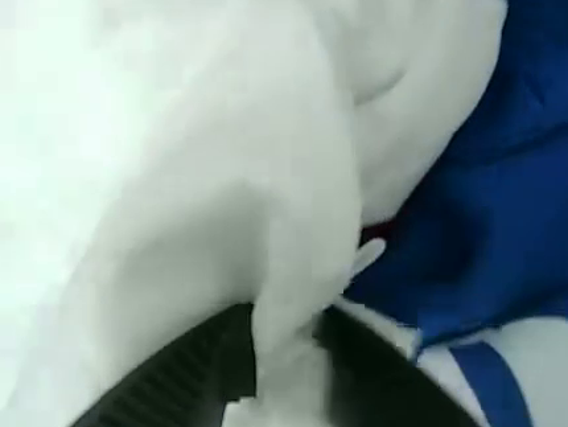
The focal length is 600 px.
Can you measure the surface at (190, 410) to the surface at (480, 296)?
The distance is about 0.061 m.
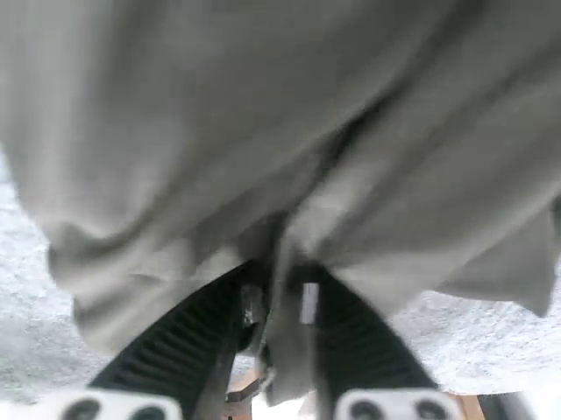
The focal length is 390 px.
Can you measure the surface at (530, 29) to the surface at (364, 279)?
The distance is about 0.087 m.
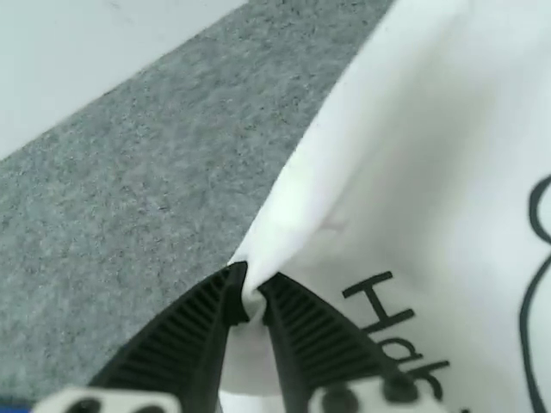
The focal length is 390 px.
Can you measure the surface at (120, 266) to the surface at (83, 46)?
The distance is about 0.133 m.
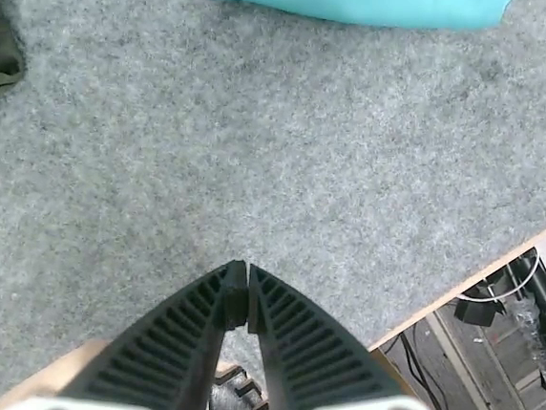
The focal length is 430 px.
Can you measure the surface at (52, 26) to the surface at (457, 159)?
The distance is about 0.222 m.
